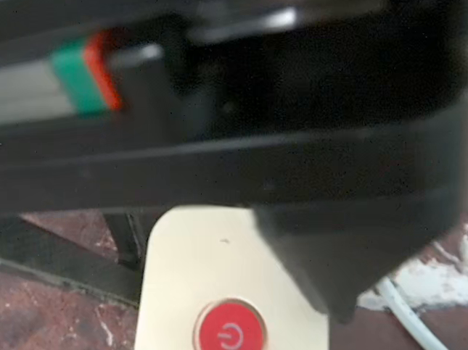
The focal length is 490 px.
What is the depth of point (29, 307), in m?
0.150
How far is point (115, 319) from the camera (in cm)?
14.8
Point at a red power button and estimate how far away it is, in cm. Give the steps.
Pixel: (228, 328)
Edges: (196, 338), (265, 338)
Size in pixels = 265 - 196 = 69 px
Physical size ~ 1.6 cm
Distance from the camera = focal length * physical size / size in pixels = 490 * 1.6 / 69 = 11.4 cm
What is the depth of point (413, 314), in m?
0.147
